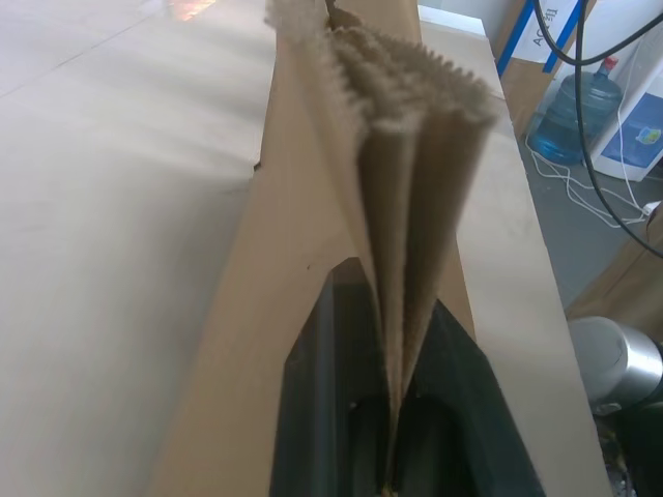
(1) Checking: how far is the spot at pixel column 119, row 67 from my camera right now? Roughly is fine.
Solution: Its depth is about 33 cm.
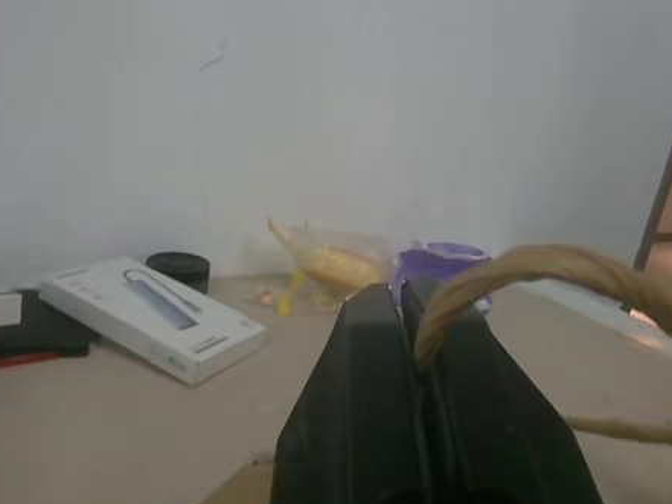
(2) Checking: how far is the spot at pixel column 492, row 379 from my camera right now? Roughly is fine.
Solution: Its depth is about 6 cm.
